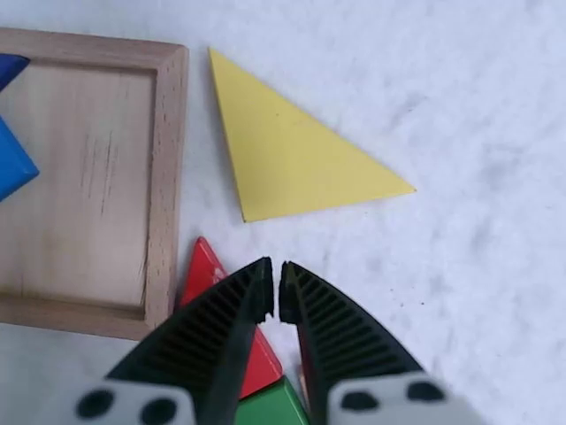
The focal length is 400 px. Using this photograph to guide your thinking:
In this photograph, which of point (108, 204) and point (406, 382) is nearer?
point (406, 382)

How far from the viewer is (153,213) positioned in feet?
0.536

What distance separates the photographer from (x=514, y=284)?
0.171 meters

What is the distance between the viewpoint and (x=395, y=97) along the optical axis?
161mm

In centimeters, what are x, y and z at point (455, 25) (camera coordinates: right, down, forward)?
(6.4, -7.3, 15.7)

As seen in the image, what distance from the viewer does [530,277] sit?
0.170 metres

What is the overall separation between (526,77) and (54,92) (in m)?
0.189

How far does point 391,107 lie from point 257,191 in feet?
0.209

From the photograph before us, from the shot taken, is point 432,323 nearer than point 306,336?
No

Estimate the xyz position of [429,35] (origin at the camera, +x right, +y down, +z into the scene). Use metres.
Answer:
(0.054, -0.069, 0.157)

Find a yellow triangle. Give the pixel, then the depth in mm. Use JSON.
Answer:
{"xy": [292, 150], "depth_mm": 156}

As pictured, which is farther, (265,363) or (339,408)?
(265,363)

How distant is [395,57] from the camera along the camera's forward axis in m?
0.159

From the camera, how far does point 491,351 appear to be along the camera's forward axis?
175 mm

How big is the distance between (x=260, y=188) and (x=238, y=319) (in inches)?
2.67

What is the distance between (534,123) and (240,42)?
0.402ft

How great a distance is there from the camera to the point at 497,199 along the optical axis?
166mm

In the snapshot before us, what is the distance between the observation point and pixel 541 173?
164 millimetres
